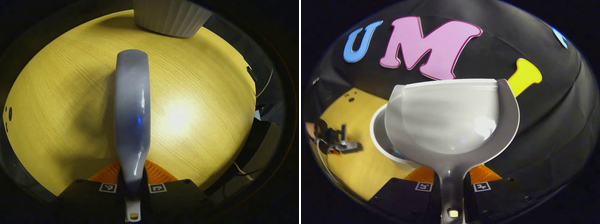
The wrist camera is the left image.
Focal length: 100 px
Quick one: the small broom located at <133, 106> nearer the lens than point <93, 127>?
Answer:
Yes
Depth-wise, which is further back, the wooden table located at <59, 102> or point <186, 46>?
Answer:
Point <186, 46> is the more distant one.
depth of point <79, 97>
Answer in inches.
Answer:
Around 5.3 in.
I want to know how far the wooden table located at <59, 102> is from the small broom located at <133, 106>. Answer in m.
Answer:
Straight line: 0.149 m.
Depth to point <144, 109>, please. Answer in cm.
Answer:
The depth is 9.6 cm.
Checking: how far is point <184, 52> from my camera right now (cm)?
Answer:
That's 17.6 cm.
